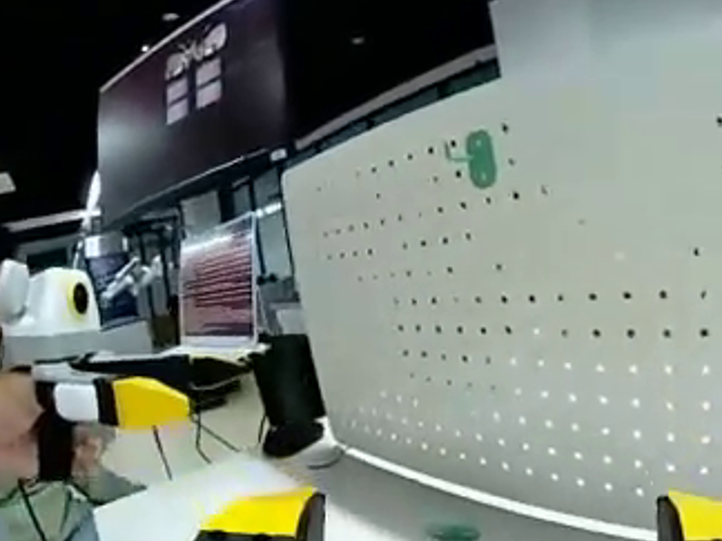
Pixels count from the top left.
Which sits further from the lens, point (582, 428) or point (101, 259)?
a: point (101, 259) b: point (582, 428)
a
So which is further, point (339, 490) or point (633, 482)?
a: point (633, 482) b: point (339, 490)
b
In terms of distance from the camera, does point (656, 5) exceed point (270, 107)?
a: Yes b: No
a
